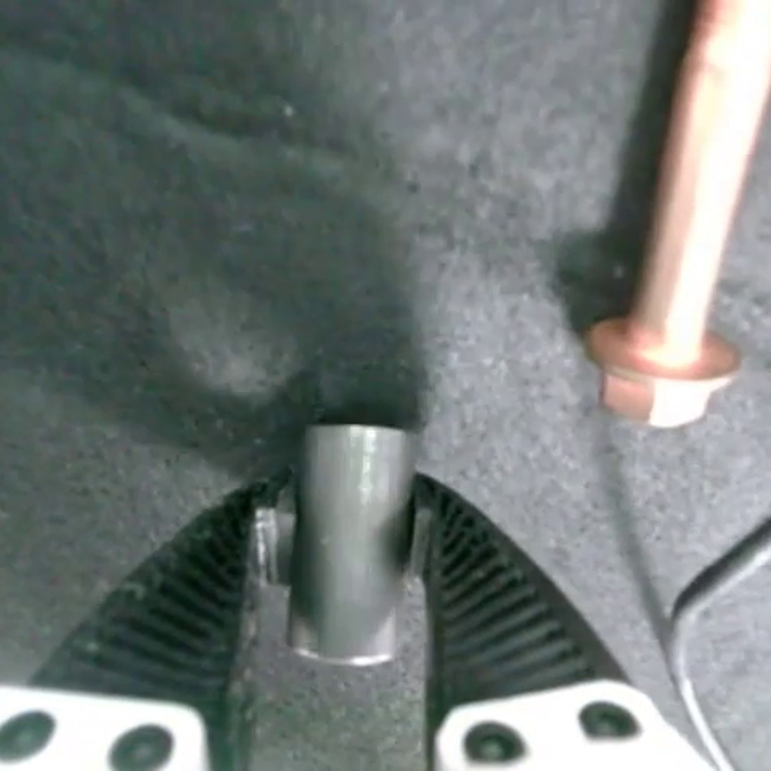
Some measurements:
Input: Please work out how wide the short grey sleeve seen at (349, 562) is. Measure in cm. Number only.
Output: 2.0
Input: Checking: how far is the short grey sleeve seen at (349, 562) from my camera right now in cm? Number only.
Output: 11.5
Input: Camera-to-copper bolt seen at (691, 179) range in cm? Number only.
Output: 10.5
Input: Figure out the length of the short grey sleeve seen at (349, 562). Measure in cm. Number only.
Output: 3.8
